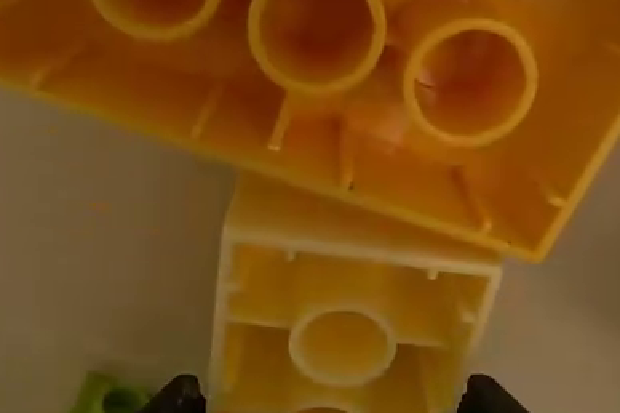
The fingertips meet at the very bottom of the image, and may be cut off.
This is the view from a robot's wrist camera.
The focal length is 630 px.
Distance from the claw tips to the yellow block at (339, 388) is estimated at 15 millimetres.
